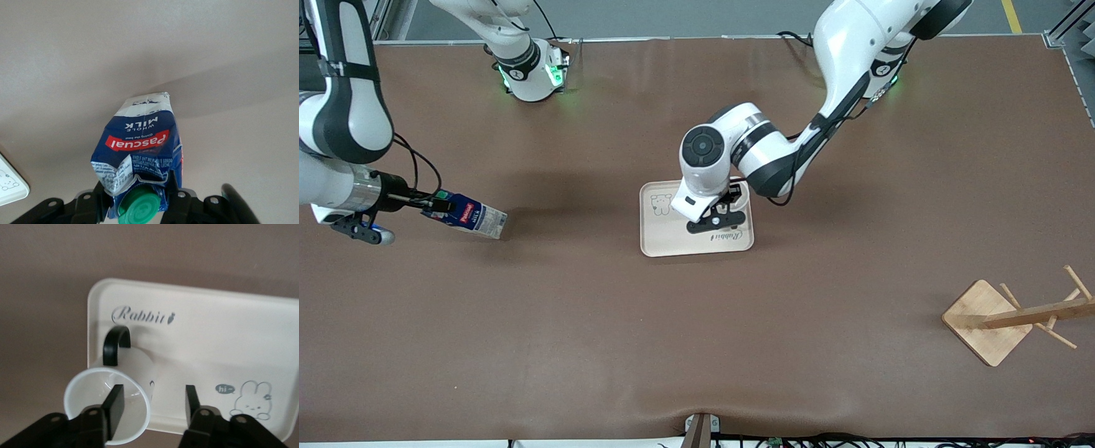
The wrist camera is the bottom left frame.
Which way and how far, on each of its three axes, should the hand travel to reach the cup at (135, 360)? (in m)
left by 0.03 metres / up by 0.01 metres / forward by 0.08 metres
Horizontal and vertical move so the jaws point at the tray at (247, 335)? (in m)
right by 0.12 metres / up by 0.04 metres
How much more forward travel do the fingers need to be level with the tray at (247, 335)? (in m)
0.11 metres
